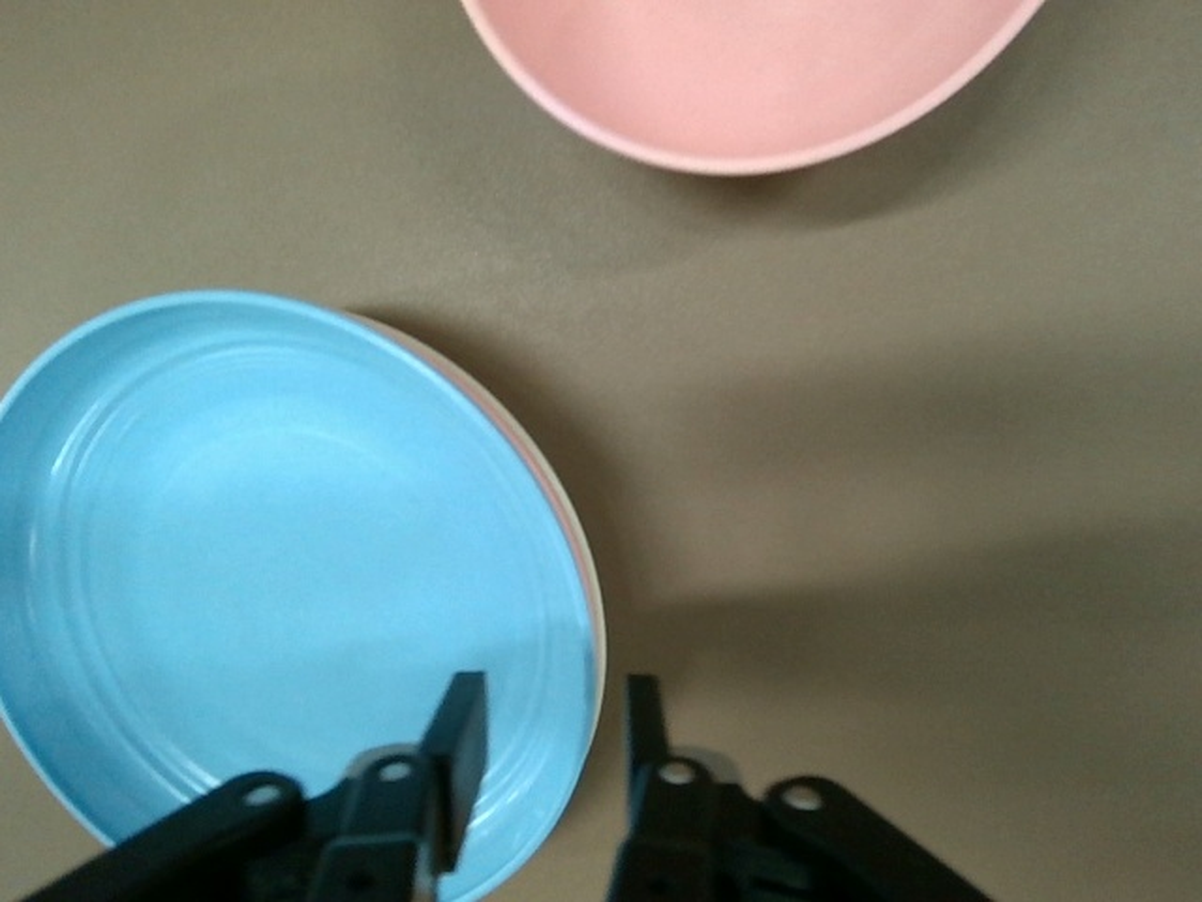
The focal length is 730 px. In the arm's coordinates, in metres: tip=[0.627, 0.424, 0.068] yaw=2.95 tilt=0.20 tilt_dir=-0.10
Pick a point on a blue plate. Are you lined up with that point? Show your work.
Blue plate: at (273, 521)
Going straight down, the gripper lands at: (588, 659)
Error right in the picture ≈ -0.107 m
Error up in the picture ≈ 0.030 m
Picture right, in the arm's axes = (cos(yaw), sin(yaw)) = (cos(2.95), sin(2.95)) = (-0.982, 0.190)
Picture up, in the arm's axes = (-sin(yaw), cos(yaw)) = (-0.190, -0.982)
Move = error right × picture right + error up × picture up = -0.107 × (-0.982, 0.190) + 0.030 × (-0.190, -0.982) = (0.099, -0.050) m
Goal = tip + move = (0.627, 0.424) + (0.099, -0.050) = (0.726, 0.374) m
Distance to move = √(0.099² + (-0.050)²) = 0.111 m
Lined up (within 0.02 m)? 0.111 ≥ 0.02, so no
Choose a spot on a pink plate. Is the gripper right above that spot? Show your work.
Pink plate: at (695, 85)
Going straight down, the gripper lands at: (588, 659)
Error right in the picture ≈ 0.028 m
Error up in the picture ≈ 0.150 m
Picture right, in the arm's axes = (cos(yaw), sin(yaw)) = (cos(2.95), sin(2.95)) = (-0.982, 0.190)
Picture up, in the arm's axes = (-sin(yaw), cos(yaw)) = (-0.190, -0.982)
Move = error right × picture right + error up × picture up = 0.028 × (-0.982, 0.190) + 0.150 × (-0.190, -0.982) = (-0.056, -0.142) m
Goal = tip + move = (0.627, 0.424) + (-0.056, -0.142) = (0.571, 0.282) m
Distance to move = √((-0.056)² + (-0.142)²) = 0.153 m
Lined up (within 0.02 m)? 0.153 ≥ 0.02, so no
